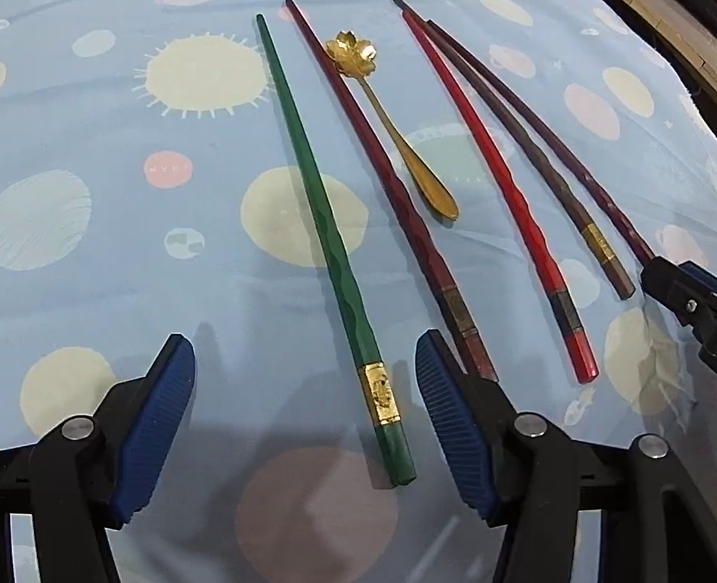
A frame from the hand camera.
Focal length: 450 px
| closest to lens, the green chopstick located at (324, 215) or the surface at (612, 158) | The green chopstick located at (324, 215). |
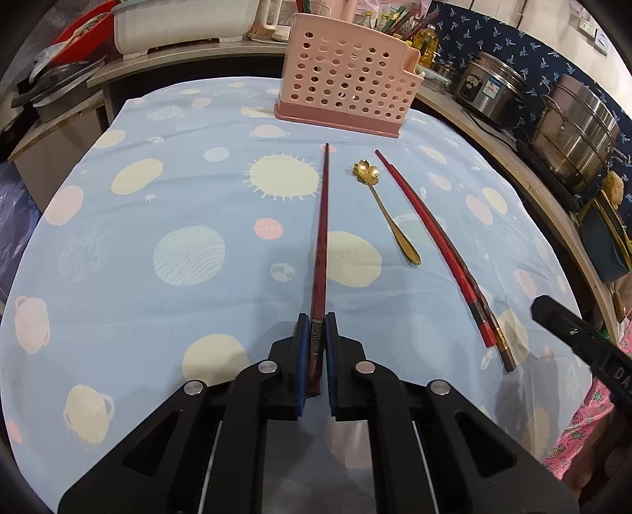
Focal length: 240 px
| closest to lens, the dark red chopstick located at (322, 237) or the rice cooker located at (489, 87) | The dark red chopstick. |
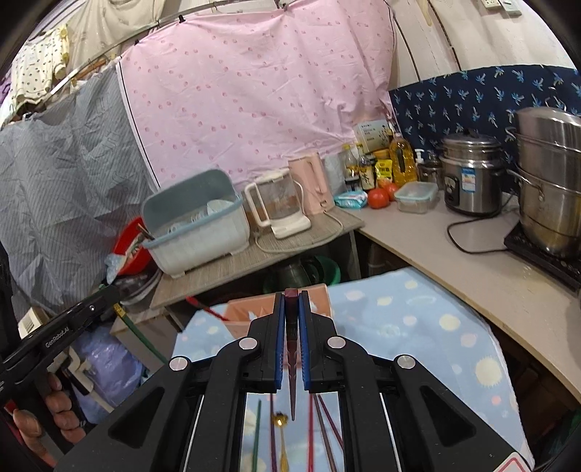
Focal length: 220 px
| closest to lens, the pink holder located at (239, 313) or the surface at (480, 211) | The pink holder located at (239, 313). |
